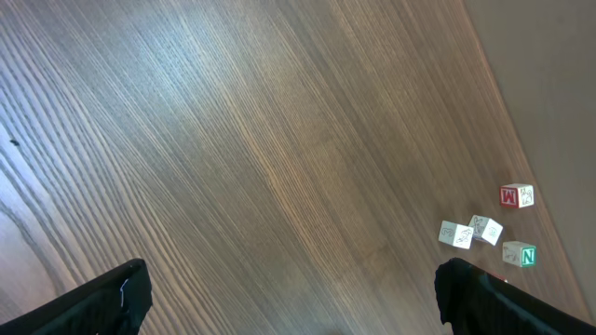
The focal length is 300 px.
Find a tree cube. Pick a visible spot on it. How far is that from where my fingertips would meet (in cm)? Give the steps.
Where the fingertips would meet: pixel (296, 275), depth ≈ 9.5 cm
Tree cube: pixel (516, 194), depth ≈ 44.3 cm
Forward = object depth − fingertip depth = 44.3 − 9.5 = 34.8 cm
Right of the fingertips ≈ 32.2 cm
Down from the fingertips ≈ 0.4 cm
Distance = √(forward² + right² + down²) = √(34.8² + 32.2² + 0.4²) = 47.4 cm
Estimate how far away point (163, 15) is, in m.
0.33
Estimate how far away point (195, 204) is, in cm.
33.7
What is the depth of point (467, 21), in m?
0.45
